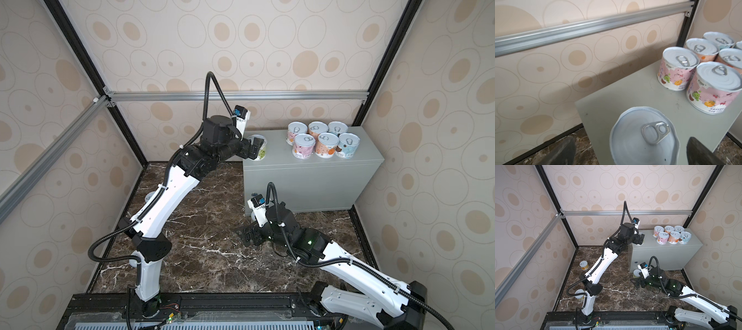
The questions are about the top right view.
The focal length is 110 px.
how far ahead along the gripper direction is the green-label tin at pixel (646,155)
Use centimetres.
0.8 cm
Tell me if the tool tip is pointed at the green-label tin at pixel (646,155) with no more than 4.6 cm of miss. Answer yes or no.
Yes
